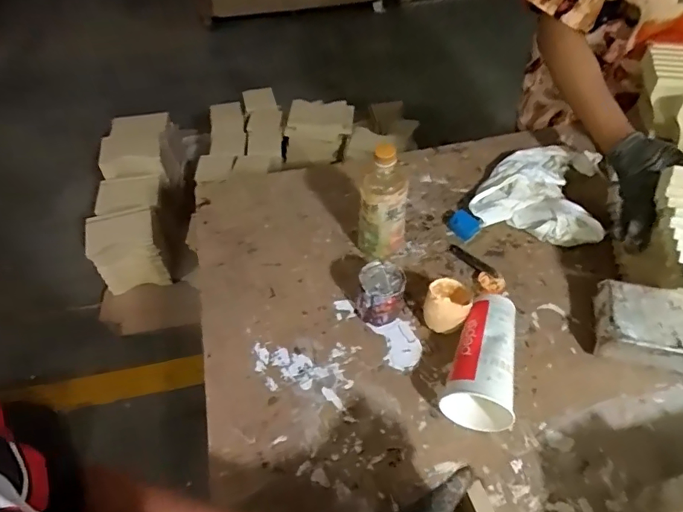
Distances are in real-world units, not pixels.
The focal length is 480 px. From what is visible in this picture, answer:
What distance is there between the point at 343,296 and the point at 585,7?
603 millimetres

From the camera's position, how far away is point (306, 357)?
66.9 centimetres

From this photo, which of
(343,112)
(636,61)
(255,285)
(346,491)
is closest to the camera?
(346,491)

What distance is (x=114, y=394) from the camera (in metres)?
1.501

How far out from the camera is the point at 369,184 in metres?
0.655

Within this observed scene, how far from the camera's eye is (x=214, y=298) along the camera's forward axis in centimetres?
72.9

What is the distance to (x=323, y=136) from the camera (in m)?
1.566

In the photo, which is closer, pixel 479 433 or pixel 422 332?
pixel 479 433

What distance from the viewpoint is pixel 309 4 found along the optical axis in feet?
7.746

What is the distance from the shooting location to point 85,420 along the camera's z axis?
1.475m

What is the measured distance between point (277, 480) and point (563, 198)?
2.015ft

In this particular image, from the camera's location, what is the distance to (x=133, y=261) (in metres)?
1.473

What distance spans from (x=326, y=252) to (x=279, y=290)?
0.332 feet

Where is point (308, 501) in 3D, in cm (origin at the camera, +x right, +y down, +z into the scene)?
(-3.8, 28.6, 56.2)

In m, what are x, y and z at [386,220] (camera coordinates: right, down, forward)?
(0.065, -0.051, 0.692)

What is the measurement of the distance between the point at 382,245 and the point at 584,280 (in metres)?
0.312

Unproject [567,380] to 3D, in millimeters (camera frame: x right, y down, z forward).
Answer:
(306, 168, 655)

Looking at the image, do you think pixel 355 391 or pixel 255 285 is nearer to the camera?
pixel 355 391

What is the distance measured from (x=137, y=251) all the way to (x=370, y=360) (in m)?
1.041

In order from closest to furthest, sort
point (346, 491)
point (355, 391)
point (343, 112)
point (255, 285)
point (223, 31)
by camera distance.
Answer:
point (346, 491) → point (355, 391) → point (255, 285) → point (343, 112) → point (223, 31)

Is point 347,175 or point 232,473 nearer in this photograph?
point 232,473

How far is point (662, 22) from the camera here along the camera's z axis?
2.495 feet

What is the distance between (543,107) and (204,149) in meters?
1.433
